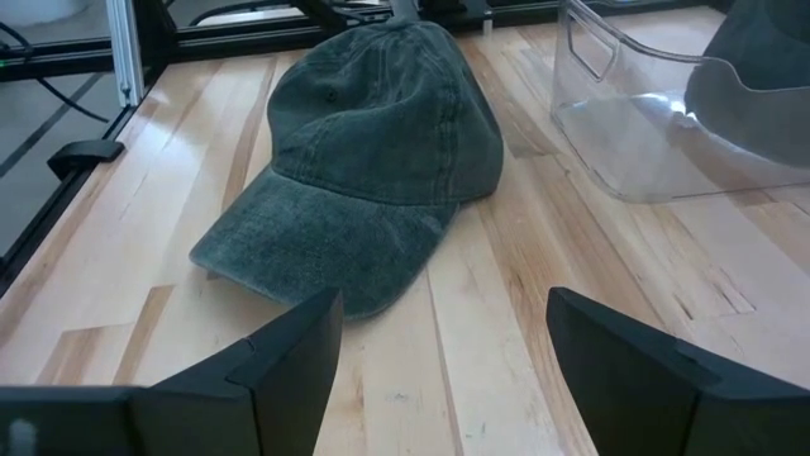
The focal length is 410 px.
- TCP approach offset of the brim at (299, 240) (inches): 4.6
- jaw alignment to the hat at (389, 143) (inches; use signs: + is right and up): (-0.8, +0.7)
- forward reach from fingertips to the hat at (389, 143) (inches): 6.2
- left/right shift for the brim at (299, 240) (inches; count right as positive): -2.8
